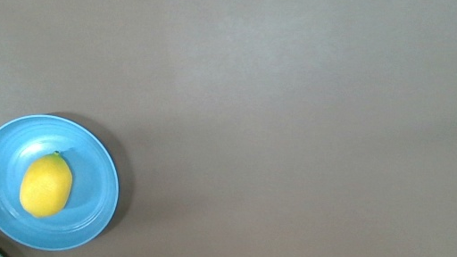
The left gripper takes the lemon and the right gripper takes the blue plate at <28, 137>, both held across their width. Which gripper is opened further, left arm or right arm? Right arm
Comparing the blue plate at <28, 137> with the lemon, is it an error to call the blue plate at <28, 137> the larger one? No
To get the lemon centred in the shot as soon as possible, should the camera turn left or right? Left
